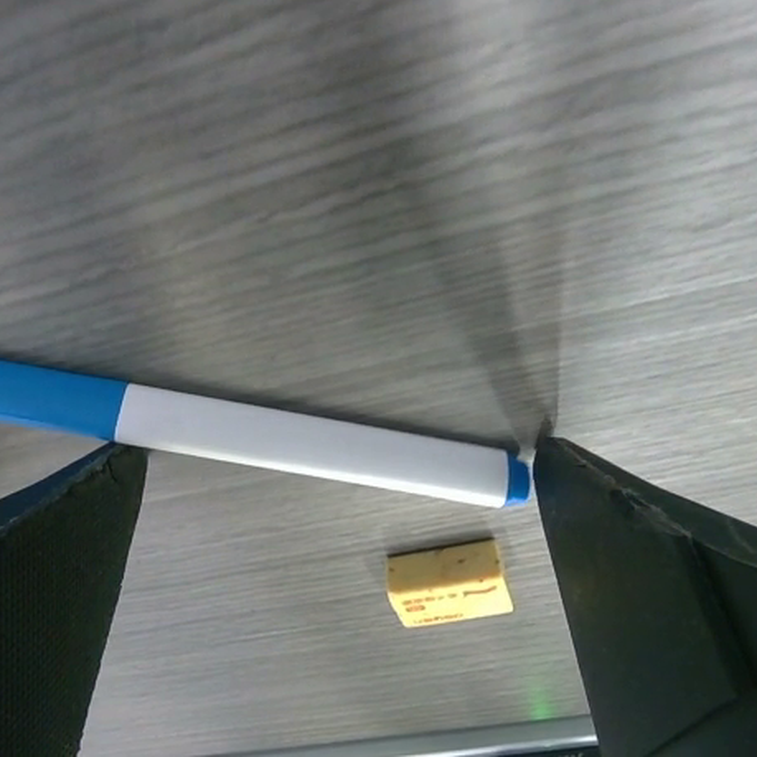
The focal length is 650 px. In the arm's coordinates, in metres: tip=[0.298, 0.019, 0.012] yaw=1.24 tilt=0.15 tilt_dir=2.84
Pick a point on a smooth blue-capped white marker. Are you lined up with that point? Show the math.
Smooth blue-capped white marker: at (294, 441)
Where the gripper would land: (346, 444)
Gap right in the image ≈ -0.011 m
Gap up in the image ≈ 0.008 m
Image right, in the arm's axes = (cos(yaw), sin(yaw)) = (cos(1.24), sin(1.24)) = (0.325, 0.946)
Image up, in the arm's axes = (-sin(yaw), cos(yaw)) = (-0.946, 0.325)
Move = gap right * image right + gap up * image up = -0.011 * (0.325, 0.946) + 0.008 * (-0.946, 0.325) = (-0.011, -0.008) m
Target = tip + move = (0.298, 0.019) + (-0.011, -0.008) = (0.287, 0.011) m
Distance to move = sqrt((-0.011)^2 + (-0.008)^2) = 0.014 m
Lined up (within 0.02 m)? 0.014 < 0.02, so yes
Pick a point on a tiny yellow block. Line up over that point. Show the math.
Tiny yellow block: at (451, 581)
Where the gripper would land: (346, 444)
Gap right in the image ≈ 0.029 m
Gap up in the image ≈ -0.046 m
Image right, in the arm's axes = (cos(yaw), sin(yaw)) = (cos(1.24), sin(1.24)) = (0.325, 0.946)
Image up, in the arm's axes = (-sin(yaw), cos(yaw)) = (-0.946, 0.325)
Move = gap right * image right + gap up * image up = 0.029 * (0.325, 0.946) + (-0.046) * (-0.946, 0.325) = (0.053, 0.012) m
Target = tip + move = (0.298, 0.019) + (0.053, 0.012) = (0.351, 0.031) m
Distance to move = sqrt(0.053^2 + 0.012^2) = 0.054 m
Lined up to begin with (within 0.02 m)? 0.054 >= 0.02, so no
